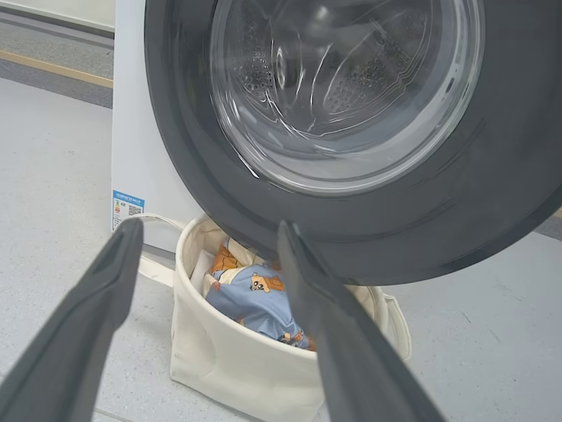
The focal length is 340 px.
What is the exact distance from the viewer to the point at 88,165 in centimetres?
89.5

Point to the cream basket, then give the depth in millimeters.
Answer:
(237, 373), 480 millimeters

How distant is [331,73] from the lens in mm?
486

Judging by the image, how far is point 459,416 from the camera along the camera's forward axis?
2.161 feet

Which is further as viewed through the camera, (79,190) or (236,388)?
(79,190)

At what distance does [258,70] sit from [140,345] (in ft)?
1.608

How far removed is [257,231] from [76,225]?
48.6 centimetres

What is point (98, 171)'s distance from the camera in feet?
2.918

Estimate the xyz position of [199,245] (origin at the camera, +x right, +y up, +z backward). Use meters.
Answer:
(-0.140, -0.060, -0.577)

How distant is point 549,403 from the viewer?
2.485 ft

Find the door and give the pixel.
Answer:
[544, 158]

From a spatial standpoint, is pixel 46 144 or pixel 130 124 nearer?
pixel 130 124

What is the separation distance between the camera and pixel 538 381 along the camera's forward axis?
791mm

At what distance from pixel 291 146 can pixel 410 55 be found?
0.203 m

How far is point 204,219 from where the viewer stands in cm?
55.9

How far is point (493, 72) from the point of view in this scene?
422 mm

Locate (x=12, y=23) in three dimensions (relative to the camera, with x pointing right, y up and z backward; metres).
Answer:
(-1.130, 0.800, -1.220)

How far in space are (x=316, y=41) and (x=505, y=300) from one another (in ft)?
2.801
